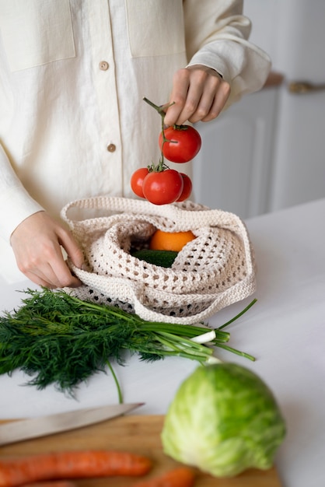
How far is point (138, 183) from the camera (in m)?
0.873
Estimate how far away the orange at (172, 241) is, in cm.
95.7
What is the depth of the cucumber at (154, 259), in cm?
90.2
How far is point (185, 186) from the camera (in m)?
0.881
